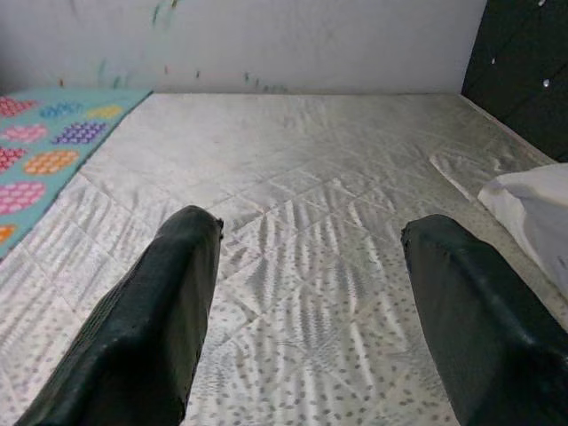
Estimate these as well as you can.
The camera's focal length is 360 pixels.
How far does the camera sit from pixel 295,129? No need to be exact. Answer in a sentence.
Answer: In this image, the depth of pixel 295,129 is roughly 45 in.
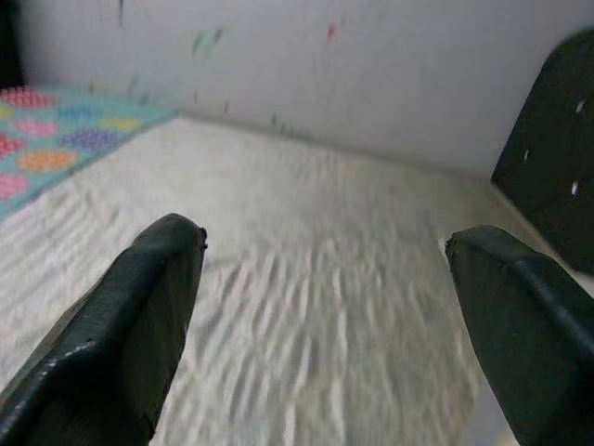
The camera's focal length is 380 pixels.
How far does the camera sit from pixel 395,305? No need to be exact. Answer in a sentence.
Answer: In this image, the depth of pixel 395,305 is roughly 28 in.
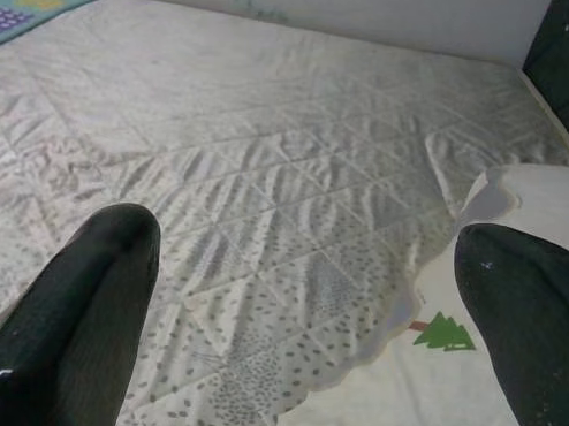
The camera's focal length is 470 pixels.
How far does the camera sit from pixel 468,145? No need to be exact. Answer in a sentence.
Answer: In this image, the depth of pixel 468,145 is roughly 37 in.
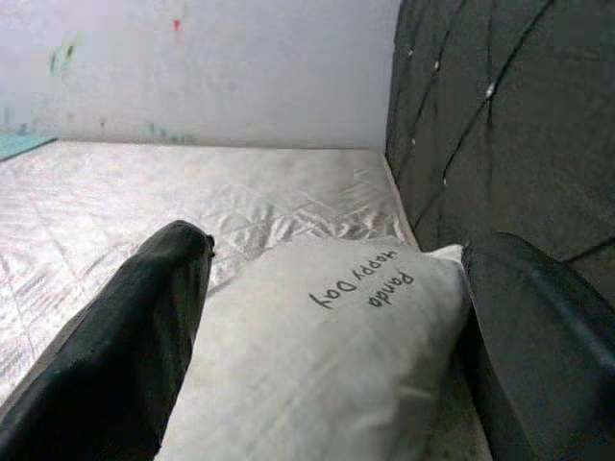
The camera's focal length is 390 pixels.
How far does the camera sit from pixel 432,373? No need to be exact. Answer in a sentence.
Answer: In this image, the depth of pixel 432,373 is roughly 16 in.
